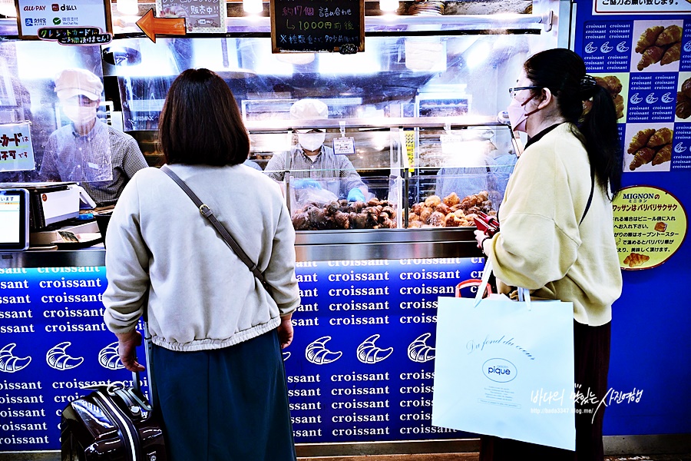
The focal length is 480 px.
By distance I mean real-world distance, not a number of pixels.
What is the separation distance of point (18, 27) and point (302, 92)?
2098 millimetres

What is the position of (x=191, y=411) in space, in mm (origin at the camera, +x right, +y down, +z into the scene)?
(-516, 606, 1624)

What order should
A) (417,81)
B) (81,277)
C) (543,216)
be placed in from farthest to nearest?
(417,81) → (81,277) → (543,216)

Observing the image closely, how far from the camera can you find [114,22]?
2979 millimetres

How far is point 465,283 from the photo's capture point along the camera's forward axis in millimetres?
1832

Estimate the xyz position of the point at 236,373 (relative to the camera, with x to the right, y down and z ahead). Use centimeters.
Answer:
(-37, 49, 166)

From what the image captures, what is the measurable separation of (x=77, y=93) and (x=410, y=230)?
6.73 ft

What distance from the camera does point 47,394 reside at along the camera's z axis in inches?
103

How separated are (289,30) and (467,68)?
1.84m

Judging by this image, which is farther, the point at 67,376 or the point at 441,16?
the point at 441,16

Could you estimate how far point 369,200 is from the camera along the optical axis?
288cm

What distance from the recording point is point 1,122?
275 centimetres

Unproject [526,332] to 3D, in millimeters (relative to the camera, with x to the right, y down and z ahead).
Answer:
(583, 328, 1562)

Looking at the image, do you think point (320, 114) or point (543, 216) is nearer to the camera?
point (543, 216)

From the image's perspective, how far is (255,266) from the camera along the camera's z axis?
1.64 metres

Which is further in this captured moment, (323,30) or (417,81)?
(417,81)

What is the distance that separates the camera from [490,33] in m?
3.19

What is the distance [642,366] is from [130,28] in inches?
144

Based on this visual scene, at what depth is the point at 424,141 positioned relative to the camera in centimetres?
306

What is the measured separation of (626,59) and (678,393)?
1.80 meters

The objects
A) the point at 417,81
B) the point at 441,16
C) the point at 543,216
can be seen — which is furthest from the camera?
the point at 417,81

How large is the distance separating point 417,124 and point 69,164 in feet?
6.96

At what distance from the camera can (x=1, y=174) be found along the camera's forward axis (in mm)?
2791
